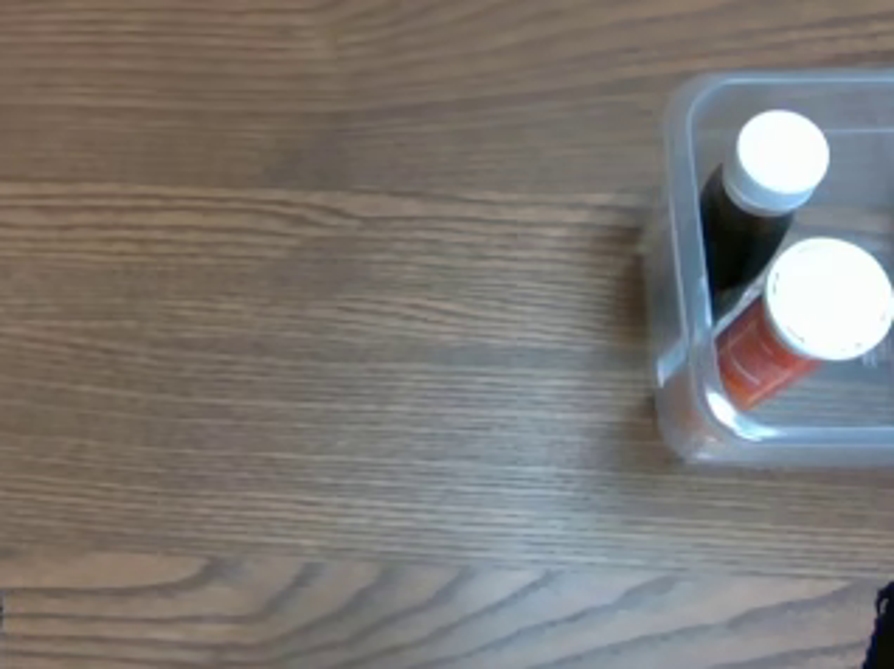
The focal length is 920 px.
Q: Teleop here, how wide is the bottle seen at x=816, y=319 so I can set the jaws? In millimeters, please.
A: 29mm
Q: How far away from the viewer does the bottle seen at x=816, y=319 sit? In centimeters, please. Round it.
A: 25cm
